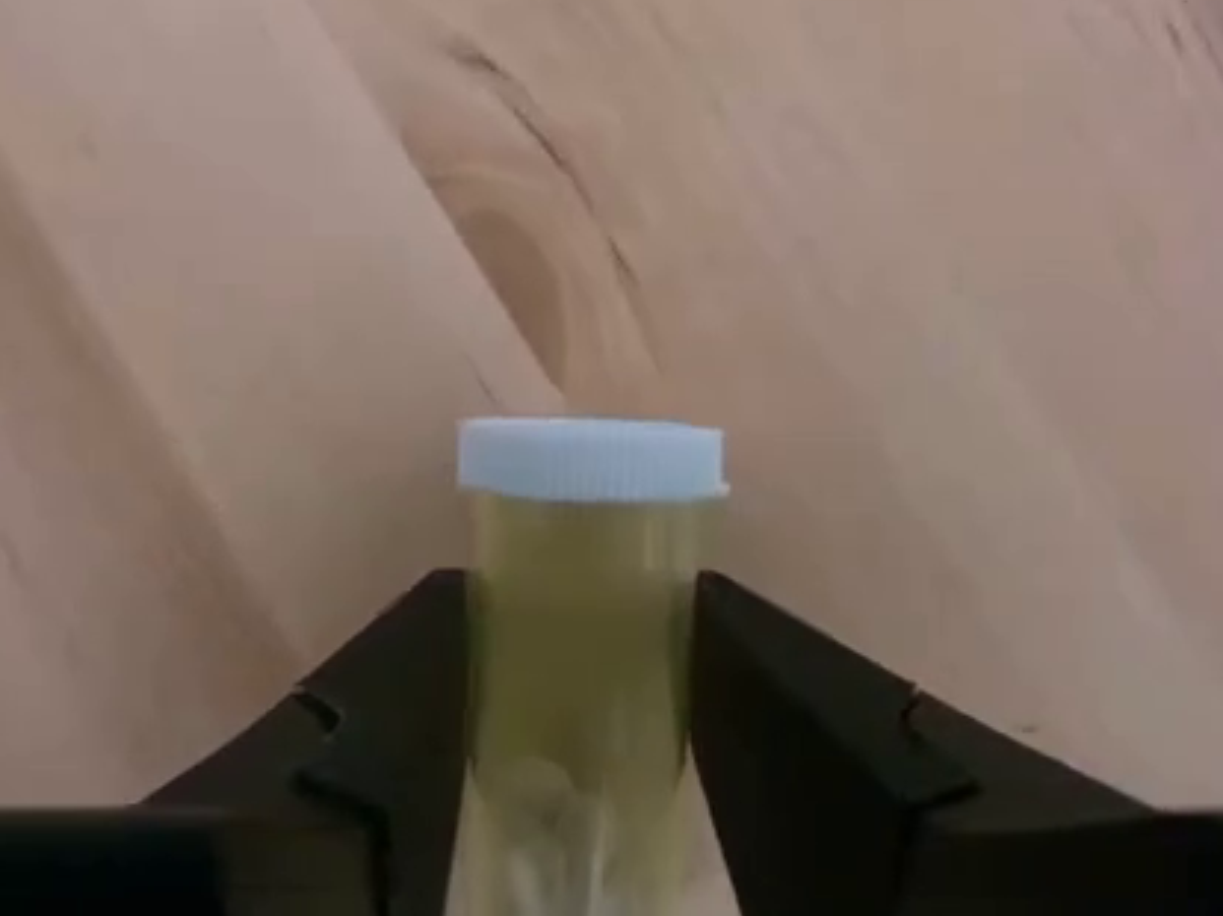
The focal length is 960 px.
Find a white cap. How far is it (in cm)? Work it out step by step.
Pixel: (577, 462)
Edge pixels: (459, 459), (722, 459)
Apparent span = 722 - 459 = 263 px
Real span ~ 2.6 cm
Depth = focal length * real span / apparent span = 960 * 2.6 / 263 = 9.5 cm
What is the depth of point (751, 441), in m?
0.111
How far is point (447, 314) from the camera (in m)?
0.111
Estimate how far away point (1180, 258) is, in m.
0.108
